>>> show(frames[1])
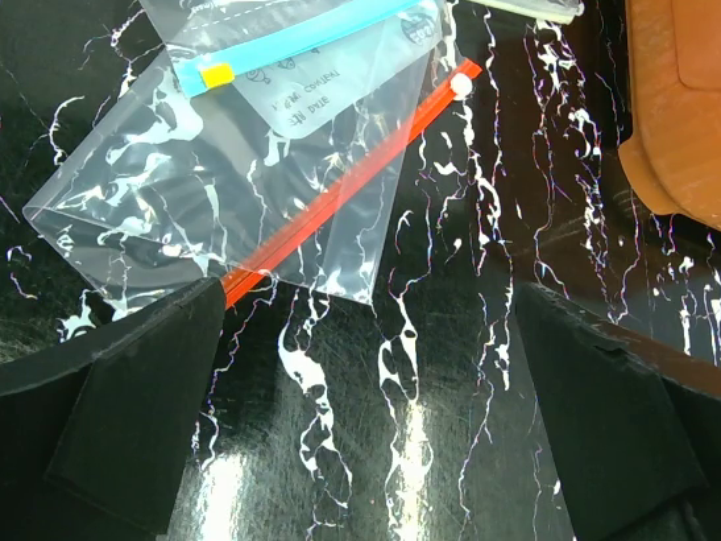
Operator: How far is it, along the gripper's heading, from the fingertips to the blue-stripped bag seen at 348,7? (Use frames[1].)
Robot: Roughly 194 mm.
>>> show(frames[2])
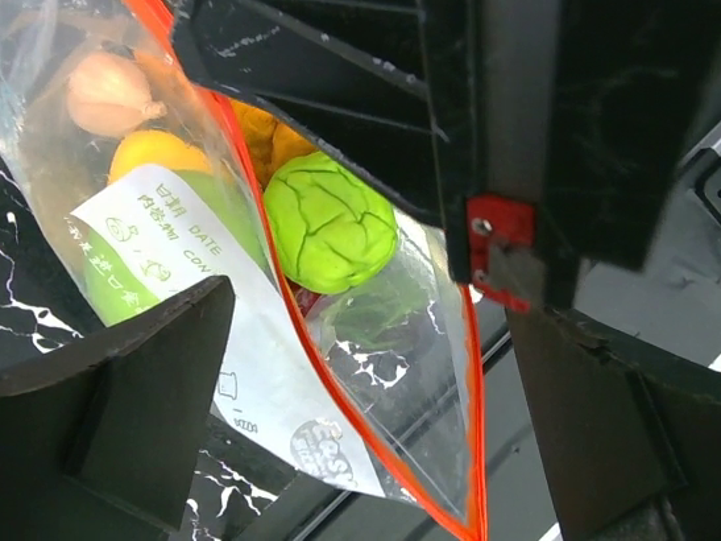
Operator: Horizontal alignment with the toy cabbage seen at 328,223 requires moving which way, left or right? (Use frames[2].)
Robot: Left.
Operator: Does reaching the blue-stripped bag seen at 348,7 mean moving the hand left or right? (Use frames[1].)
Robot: Left.
